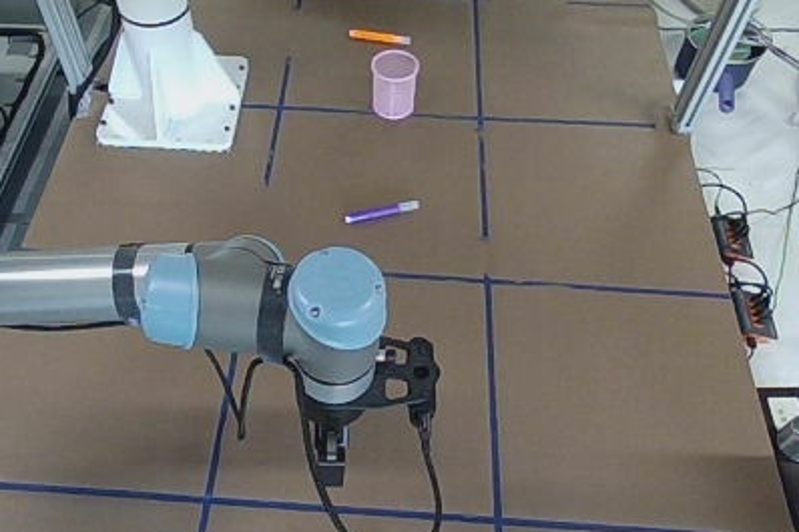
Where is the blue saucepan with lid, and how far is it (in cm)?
(749, 45), 162.1 cm
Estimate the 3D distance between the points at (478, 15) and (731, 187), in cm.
65.4
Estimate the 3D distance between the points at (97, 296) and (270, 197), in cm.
66.7
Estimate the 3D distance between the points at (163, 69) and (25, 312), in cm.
75.5
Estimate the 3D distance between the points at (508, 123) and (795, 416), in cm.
72.1
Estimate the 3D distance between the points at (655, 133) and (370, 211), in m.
0.597
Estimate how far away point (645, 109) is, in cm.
148.9
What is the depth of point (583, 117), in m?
1.470
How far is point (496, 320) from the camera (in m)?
1.195
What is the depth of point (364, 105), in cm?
149.0
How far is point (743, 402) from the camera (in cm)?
111.3
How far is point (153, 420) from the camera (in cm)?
109.3
